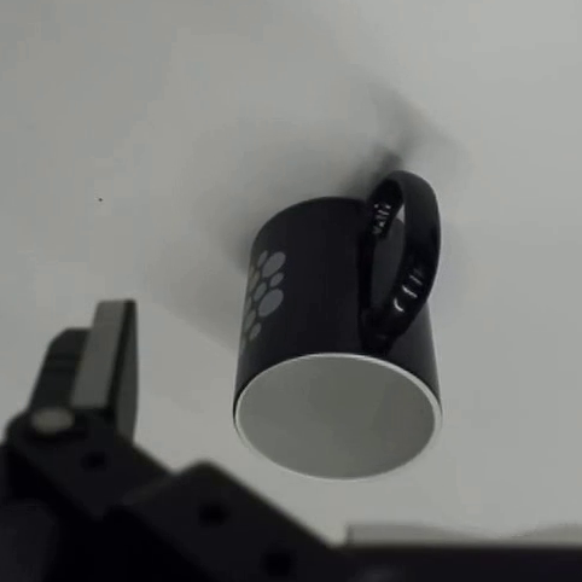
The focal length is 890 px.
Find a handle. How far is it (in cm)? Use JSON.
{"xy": [400, 308], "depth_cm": 33.4}
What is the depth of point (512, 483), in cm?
54.1
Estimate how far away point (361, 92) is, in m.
0.381
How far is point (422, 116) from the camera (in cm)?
38.6
